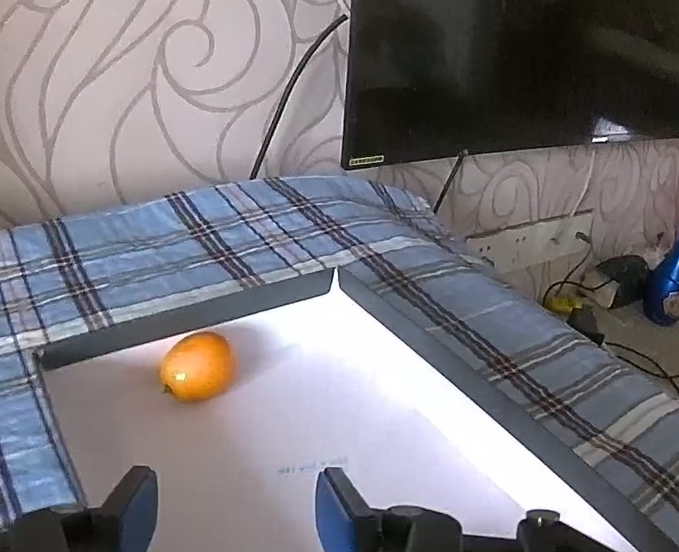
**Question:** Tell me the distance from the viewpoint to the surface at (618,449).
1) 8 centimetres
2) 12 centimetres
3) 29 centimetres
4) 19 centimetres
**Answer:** 3)

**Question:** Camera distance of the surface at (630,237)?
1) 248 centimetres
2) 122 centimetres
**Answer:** 2)

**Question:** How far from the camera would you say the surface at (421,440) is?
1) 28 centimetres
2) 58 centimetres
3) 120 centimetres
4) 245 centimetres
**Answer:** 1)

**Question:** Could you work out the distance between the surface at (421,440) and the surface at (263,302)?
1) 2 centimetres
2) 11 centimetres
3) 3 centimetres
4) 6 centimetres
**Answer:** 2)

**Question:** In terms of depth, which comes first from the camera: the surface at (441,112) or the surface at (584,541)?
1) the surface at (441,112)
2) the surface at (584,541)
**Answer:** 2)

